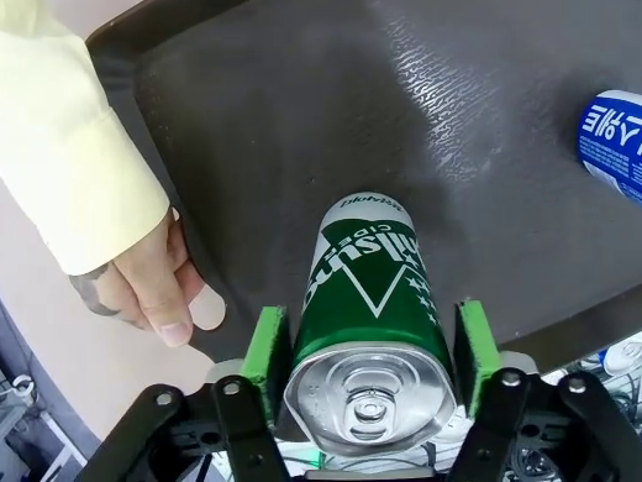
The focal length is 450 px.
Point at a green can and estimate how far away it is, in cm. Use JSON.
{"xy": [368, 392], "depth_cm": 10.8}
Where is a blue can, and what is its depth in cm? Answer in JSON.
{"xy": [637, 139], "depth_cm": 15.5}
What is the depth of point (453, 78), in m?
0.217
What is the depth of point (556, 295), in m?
0.248
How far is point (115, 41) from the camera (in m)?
0.211
